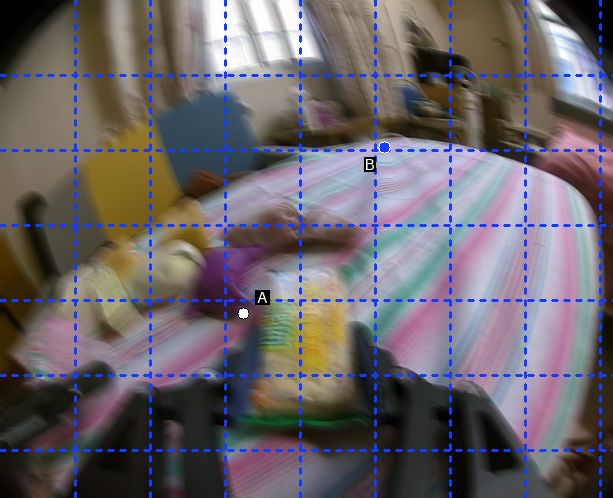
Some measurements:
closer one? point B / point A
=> point A
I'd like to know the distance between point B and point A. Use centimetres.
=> 49.0 centimetres
